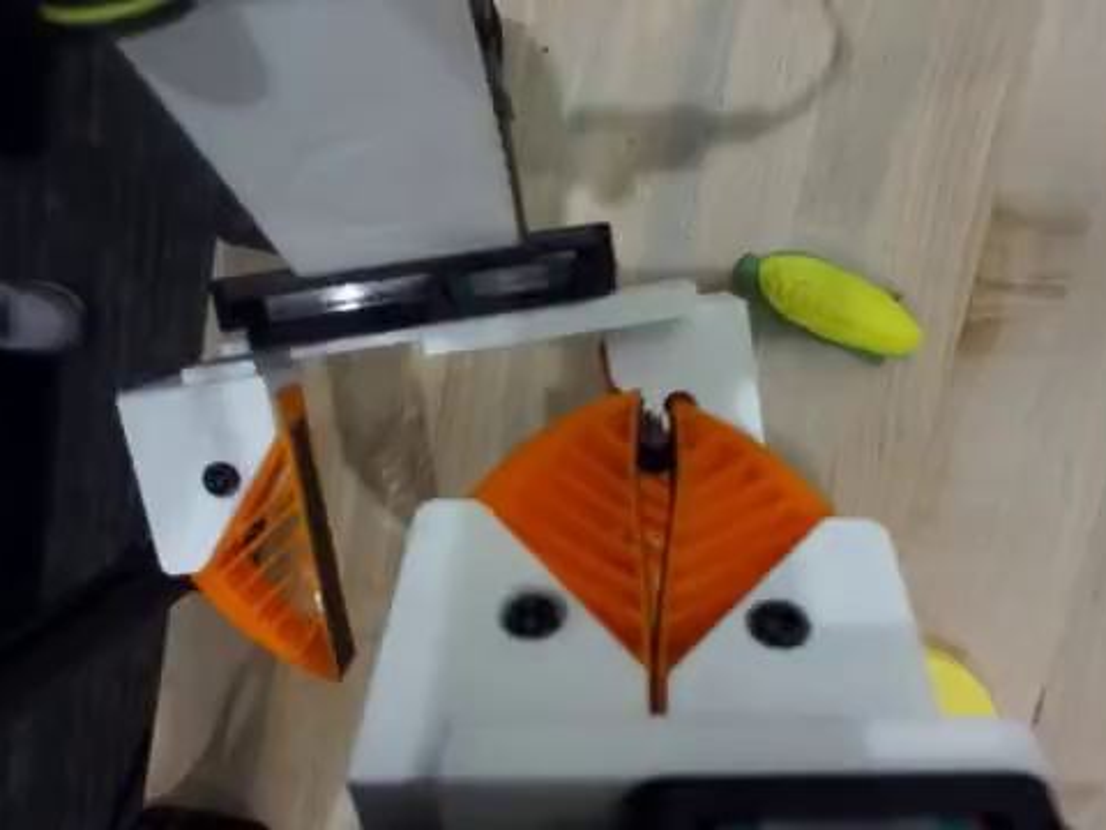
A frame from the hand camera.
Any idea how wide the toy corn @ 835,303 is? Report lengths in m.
roughly 0.034 metres
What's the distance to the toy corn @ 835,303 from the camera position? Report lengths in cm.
roughly 38.0 centimetres
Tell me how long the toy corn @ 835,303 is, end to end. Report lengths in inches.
roughly 3.7 inches
